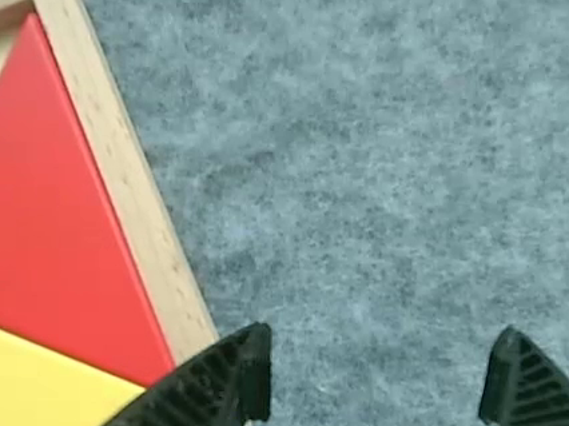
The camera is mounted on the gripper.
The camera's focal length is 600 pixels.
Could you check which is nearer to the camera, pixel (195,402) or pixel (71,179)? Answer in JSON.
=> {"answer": "pixel (195,402)"}
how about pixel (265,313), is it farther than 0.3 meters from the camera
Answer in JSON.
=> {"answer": false}
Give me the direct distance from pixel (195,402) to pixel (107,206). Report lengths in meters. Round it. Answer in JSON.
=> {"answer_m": 0.06}
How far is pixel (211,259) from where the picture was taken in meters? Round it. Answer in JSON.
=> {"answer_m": 0.14}
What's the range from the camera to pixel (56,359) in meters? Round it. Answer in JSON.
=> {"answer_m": 0.13}
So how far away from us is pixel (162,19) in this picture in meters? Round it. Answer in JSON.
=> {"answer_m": 0.15}
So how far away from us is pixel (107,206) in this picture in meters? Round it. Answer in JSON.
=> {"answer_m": 0.14}
